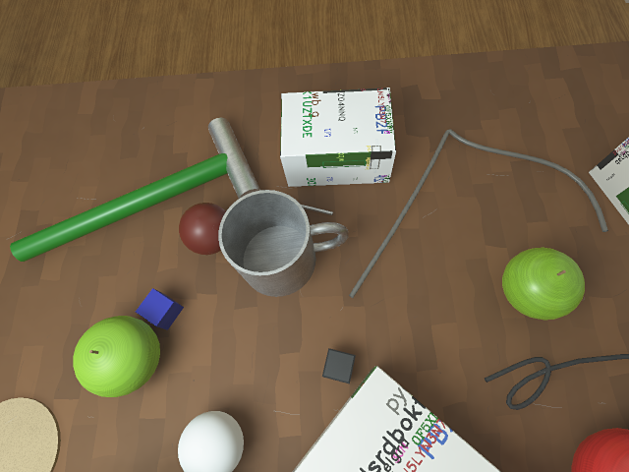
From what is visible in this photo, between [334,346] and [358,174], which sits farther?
[358,174]

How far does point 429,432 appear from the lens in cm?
31.9

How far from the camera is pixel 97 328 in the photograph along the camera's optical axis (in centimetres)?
36.3

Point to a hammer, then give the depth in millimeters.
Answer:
(148, 195), 456 millimeters

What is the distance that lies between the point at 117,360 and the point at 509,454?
36.3cm

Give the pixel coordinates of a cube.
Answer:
[159,309]

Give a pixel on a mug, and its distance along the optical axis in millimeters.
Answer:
[273, 241], 446 millimeters

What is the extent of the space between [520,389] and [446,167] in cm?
24.8

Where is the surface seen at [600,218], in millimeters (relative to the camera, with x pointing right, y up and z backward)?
(309, 19, -429)

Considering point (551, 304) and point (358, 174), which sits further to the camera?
point (358, 174)

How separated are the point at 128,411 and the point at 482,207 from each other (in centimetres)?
43.2

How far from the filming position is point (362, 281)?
0.42 metres

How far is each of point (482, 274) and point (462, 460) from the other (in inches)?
7.27

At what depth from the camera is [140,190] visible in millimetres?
457

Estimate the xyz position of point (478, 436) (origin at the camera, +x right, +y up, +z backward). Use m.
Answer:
(0.152, -0.185, -0.368)

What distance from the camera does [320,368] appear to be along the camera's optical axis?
15.68 inches

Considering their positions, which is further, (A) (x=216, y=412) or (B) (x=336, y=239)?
(B) (x=336, y=239)

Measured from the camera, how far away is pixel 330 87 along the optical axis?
52.2cm

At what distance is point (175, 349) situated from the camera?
0.41 metres

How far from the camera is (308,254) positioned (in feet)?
1.22
